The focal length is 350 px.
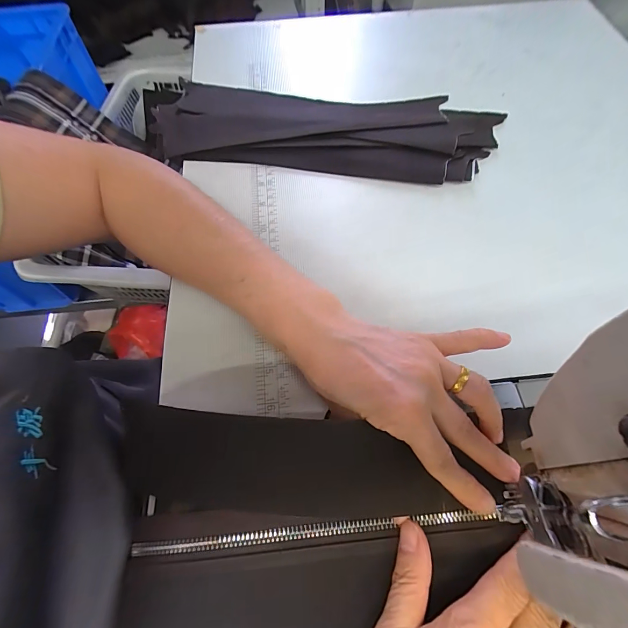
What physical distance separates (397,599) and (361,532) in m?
0.033

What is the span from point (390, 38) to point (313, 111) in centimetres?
30.4

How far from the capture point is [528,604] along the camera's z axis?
167 millimetres

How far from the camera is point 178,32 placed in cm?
136.6

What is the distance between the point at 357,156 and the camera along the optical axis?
0.332 m

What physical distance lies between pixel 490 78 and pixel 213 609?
0.555 meters

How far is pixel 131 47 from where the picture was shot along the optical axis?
1.309 metres

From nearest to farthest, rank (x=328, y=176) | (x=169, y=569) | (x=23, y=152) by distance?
1. (x=169, y=569)
2. (x=23, y=152)
3. (x=328, y=176)

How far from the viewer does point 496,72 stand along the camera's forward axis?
0.417m

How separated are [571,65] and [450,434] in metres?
0.474

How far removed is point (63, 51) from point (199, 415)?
773 mm

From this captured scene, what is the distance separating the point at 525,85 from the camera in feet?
1.311

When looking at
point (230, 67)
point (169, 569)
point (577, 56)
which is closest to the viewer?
point (169, 569)

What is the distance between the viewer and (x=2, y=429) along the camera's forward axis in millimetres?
180

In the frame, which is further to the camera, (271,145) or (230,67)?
(230,67)

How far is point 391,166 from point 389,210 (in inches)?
1.68

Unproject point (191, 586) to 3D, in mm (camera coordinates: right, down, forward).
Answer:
(-63, 141, 179)

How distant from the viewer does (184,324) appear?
25.9cm

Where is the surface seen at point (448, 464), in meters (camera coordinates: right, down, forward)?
(0.072, 0.081, 0.186)

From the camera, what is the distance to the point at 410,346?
0.201m

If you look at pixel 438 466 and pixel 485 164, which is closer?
pixel 438 466

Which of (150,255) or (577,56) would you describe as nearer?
(150,255)

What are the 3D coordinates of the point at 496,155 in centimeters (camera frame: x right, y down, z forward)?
(18.0, -15.7, 34.3)
